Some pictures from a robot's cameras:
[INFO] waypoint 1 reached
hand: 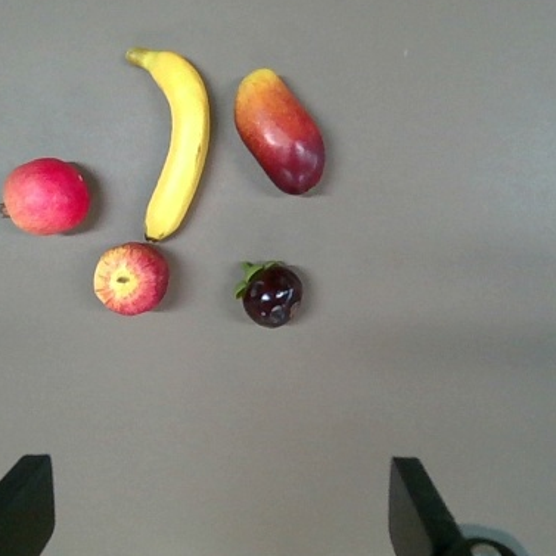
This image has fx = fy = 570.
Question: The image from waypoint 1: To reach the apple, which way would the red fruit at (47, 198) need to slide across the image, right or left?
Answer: right

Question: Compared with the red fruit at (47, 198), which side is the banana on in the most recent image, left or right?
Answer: right

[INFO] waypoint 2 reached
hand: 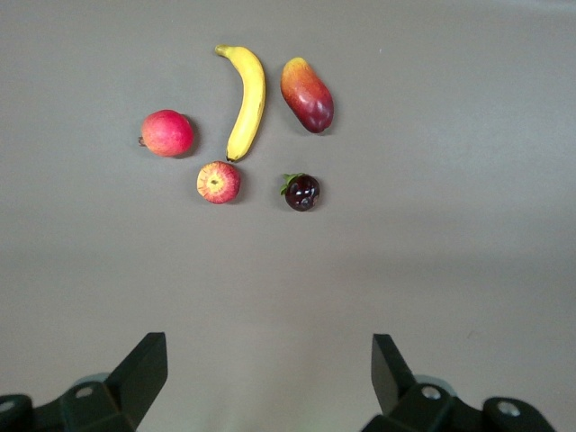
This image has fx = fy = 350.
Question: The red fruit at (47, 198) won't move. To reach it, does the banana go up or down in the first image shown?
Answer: down

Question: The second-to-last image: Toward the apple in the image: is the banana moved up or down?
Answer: down

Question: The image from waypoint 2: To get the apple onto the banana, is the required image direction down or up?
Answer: up

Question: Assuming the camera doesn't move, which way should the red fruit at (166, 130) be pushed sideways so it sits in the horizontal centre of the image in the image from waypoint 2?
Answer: right

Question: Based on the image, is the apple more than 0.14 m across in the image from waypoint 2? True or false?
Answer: false

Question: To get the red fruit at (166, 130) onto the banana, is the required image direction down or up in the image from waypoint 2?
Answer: up

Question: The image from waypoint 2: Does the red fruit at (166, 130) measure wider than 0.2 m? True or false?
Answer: false

